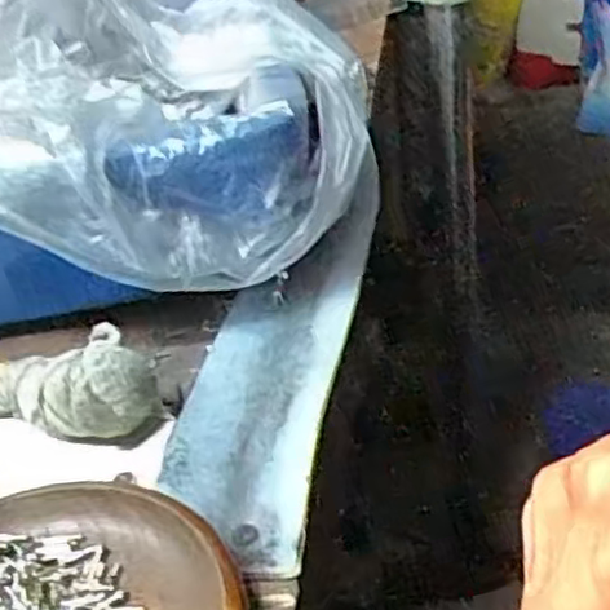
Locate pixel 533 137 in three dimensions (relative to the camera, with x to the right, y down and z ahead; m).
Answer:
(0.540, -0.396, 2.105)

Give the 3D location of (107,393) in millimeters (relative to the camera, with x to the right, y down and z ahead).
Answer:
(-65, 29, 300)

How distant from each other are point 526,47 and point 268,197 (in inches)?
76.63

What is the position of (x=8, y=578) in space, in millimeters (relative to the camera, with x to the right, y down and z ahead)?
(-82, 76, 252)

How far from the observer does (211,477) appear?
28.7 centimetres

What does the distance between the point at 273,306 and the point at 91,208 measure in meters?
0.084

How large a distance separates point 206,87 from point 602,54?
165.4 cm

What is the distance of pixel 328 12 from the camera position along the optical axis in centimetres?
71.0

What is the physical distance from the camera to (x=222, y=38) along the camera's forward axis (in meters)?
0.417

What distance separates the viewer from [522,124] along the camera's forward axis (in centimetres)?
209.1

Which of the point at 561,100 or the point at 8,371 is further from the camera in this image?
the point at 561,100

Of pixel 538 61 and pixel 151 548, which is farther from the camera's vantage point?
pixel 538 61

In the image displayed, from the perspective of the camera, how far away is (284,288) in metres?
0.370

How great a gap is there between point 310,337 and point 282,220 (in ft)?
0.155

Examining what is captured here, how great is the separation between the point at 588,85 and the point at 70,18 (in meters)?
1.680

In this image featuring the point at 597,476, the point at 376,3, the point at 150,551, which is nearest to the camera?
the point at 597,476

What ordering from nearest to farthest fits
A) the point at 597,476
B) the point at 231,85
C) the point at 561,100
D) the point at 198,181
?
the point at 597,476, the point at 198,181, the point at 231,85, the point at 561,100

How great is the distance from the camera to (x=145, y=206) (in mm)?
331

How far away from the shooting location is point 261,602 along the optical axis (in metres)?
0.252

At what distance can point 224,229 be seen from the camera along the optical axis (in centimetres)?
34.4

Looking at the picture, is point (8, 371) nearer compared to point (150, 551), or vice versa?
point (150, 551)

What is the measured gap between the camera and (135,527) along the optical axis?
0.832 ft

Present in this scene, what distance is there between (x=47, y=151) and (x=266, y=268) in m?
0.091
